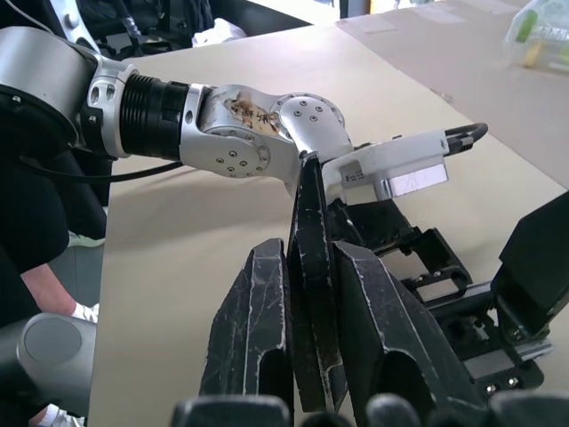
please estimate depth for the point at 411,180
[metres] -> 0.154
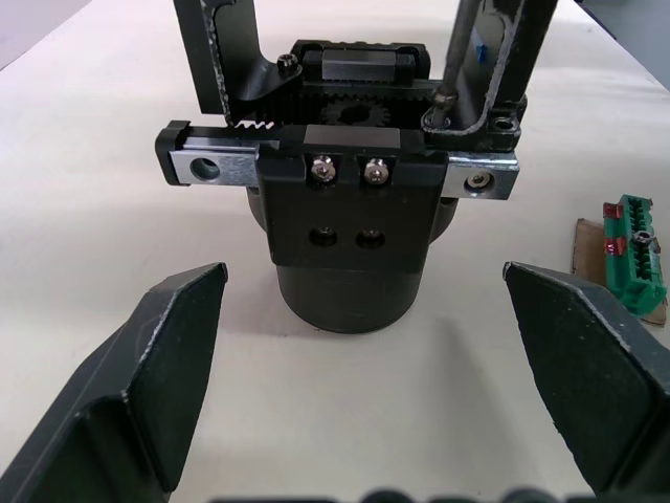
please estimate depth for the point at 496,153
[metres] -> 0.081
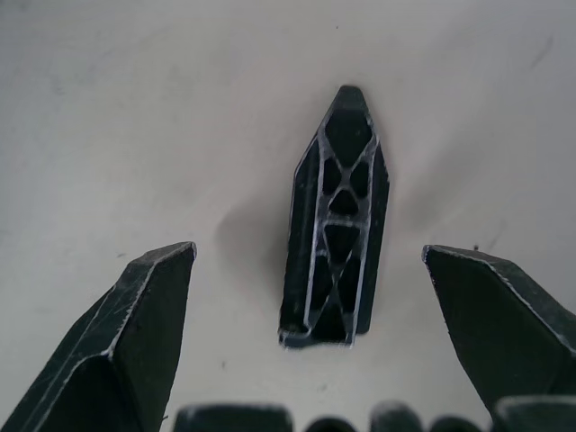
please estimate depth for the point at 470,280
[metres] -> 0.081
